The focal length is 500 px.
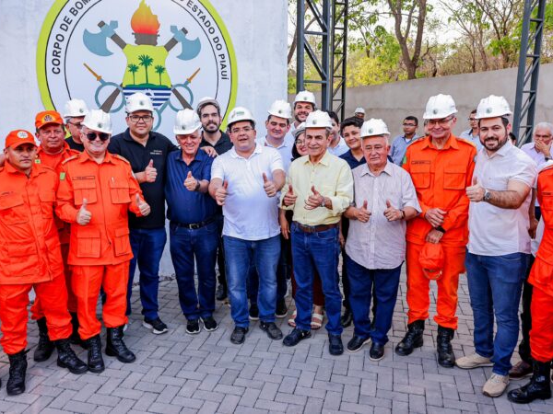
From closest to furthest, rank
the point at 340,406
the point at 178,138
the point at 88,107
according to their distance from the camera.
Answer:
the point at 340,406
the point at 178,138
the point at 88,107

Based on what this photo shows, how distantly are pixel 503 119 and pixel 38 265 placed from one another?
357cm

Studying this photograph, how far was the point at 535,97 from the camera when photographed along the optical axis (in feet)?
30.4

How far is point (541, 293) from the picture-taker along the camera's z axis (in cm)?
338

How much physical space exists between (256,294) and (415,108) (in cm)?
1128

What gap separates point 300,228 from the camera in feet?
13.8

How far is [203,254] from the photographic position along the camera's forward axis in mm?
4546

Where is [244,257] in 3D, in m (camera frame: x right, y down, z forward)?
(-0.29, 0.45, 4.44)

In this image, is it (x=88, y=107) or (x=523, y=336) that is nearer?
(x=523, y=336)

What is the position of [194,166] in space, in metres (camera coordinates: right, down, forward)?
(-0.74, -0.36, 4.43)

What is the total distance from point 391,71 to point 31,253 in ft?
68.3

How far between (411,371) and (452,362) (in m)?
0.35

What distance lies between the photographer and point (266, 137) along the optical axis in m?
5.22

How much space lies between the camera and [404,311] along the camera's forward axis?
5258 millimetres

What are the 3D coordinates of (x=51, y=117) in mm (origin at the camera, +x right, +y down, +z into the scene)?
(-1828, -729, 3936)

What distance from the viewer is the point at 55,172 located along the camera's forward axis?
3837mm

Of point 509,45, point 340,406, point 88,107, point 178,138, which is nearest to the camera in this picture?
point 340,406

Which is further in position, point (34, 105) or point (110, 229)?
point (34, 105)

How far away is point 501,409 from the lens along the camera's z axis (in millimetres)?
3489

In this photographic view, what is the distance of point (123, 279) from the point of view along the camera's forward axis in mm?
4043

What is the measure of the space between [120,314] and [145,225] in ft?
2.66

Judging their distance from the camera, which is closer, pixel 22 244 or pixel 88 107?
pixel 22 244

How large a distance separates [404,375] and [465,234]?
1208 millimetres
